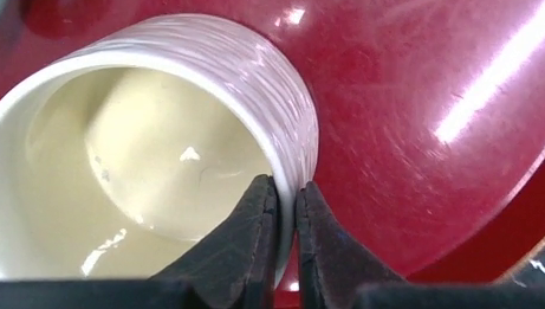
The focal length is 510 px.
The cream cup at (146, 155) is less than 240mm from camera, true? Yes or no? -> yes
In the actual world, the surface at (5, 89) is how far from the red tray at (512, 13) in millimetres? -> 215mm
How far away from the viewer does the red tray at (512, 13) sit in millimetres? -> 194mm
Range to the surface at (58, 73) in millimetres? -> 133mm
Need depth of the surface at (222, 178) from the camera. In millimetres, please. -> 189mm
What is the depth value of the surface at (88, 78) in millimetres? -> 166mm
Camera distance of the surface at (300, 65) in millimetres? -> 210mm
